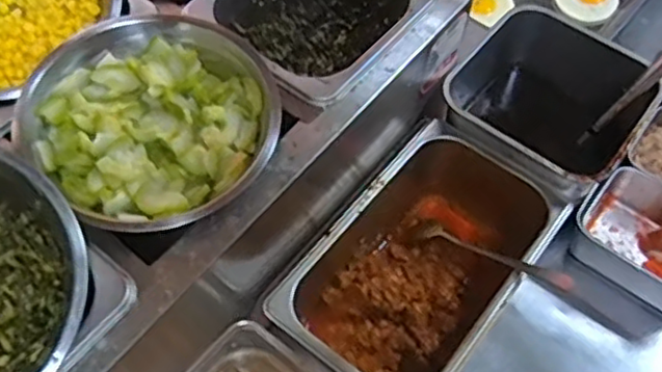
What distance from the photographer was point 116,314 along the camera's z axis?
46.2 centimetres

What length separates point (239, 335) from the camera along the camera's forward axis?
57.0 cm

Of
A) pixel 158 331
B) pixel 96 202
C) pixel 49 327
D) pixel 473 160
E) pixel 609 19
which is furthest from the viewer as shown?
pixel 609 19

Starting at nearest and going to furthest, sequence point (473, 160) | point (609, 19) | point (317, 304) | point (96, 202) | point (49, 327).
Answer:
point (49, 327), point (96, 202), point (317, 304), point (473, 160), point (609, 19)

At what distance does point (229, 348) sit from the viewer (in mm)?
565

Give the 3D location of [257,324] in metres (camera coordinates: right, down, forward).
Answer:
(-0.059, 0.112, 0.575)

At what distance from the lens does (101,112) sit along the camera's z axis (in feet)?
1.74

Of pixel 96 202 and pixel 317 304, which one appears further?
pixel 317 304

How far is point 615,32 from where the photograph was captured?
950mm

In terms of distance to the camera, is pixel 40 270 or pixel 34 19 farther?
pixel 34 19

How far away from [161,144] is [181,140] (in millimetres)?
17

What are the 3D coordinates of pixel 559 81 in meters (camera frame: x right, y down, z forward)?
(0.248, -0.113, 0.758)

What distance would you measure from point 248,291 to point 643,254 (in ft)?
1.35

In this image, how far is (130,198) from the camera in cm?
51.8

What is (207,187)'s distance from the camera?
0.53m

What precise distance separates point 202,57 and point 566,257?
0.42m

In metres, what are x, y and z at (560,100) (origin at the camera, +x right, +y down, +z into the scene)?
(0.251, -0.094, 0.763)

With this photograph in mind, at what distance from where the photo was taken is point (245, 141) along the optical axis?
538 mm

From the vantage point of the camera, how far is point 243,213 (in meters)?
0.51

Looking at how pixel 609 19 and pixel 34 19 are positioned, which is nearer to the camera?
pixel 34 19

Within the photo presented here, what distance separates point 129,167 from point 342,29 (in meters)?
0.26

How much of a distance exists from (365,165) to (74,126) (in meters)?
0.27

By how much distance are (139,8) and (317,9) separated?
7.44 inches
